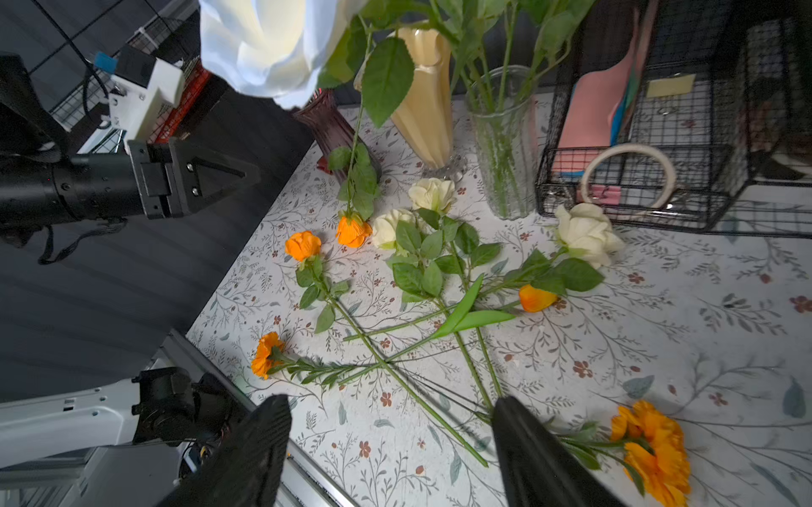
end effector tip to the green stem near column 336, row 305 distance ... 16.7 in
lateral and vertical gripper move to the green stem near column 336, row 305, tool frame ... left 4.1 in and down 8.8 in
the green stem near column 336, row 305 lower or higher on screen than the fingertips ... higher
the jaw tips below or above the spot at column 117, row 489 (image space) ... above
